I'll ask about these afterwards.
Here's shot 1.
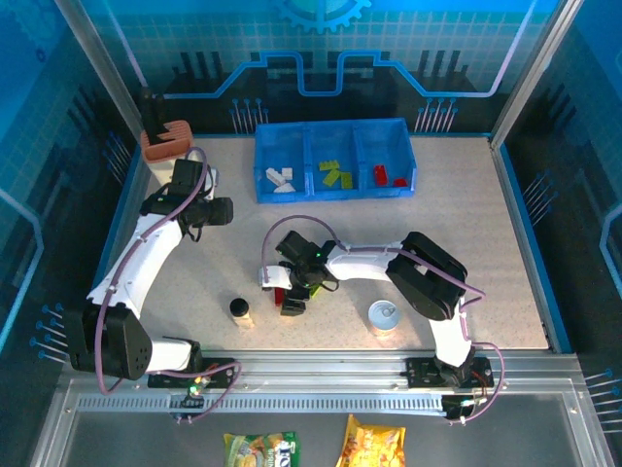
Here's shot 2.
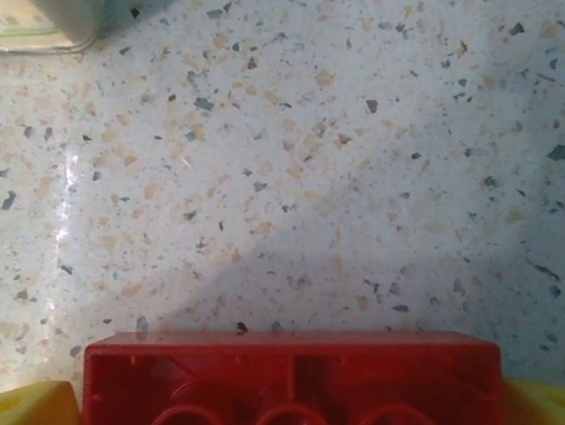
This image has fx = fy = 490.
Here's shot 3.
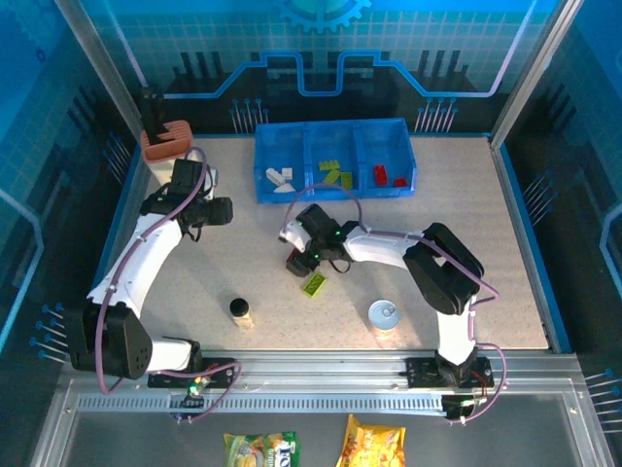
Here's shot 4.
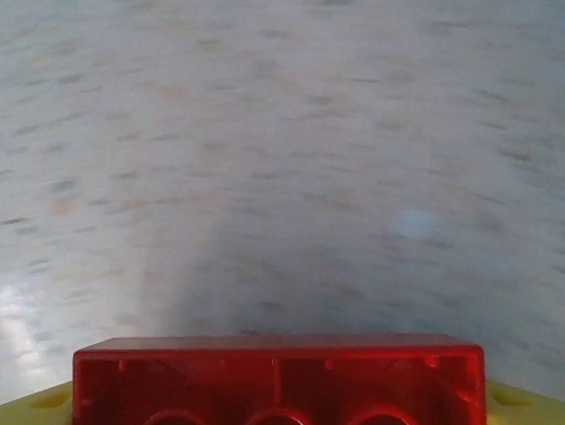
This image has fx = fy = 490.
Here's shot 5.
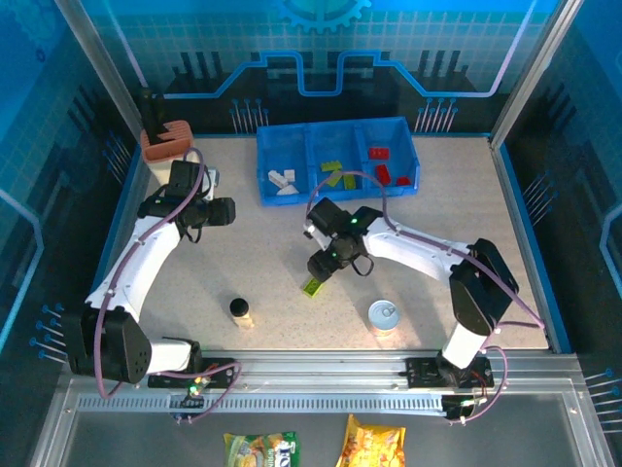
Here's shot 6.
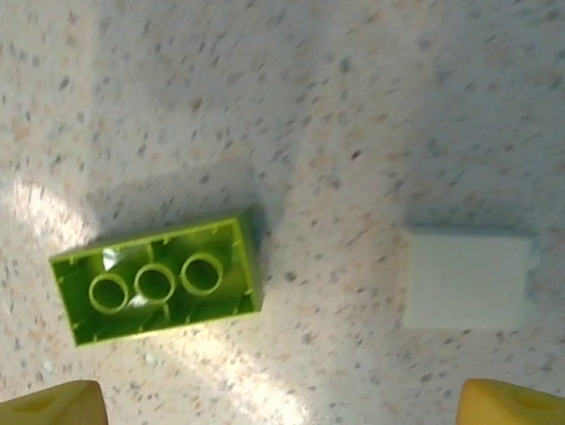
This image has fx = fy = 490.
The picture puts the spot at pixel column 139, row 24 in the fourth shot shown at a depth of 135 mm.
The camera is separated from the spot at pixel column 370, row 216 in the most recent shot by 169 mm.
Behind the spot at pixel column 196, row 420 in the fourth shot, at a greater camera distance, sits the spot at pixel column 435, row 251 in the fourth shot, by 49 mm.
